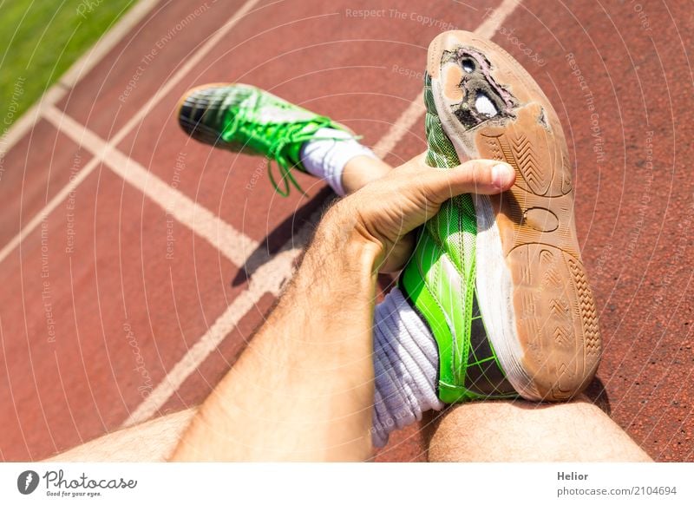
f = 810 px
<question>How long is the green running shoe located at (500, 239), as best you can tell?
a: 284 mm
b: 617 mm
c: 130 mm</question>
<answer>a: 284 mm</answer>
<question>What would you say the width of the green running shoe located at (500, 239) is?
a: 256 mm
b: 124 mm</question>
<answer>b: 124 mm</answer>
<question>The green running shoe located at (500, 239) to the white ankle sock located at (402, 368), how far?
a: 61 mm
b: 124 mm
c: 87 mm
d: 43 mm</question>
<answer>b: 124 mm</answer>
